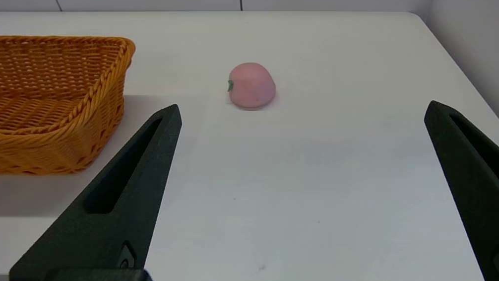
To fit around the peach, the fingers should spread 6 cm.
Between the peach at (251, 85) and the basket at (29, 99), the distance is 32 cm.
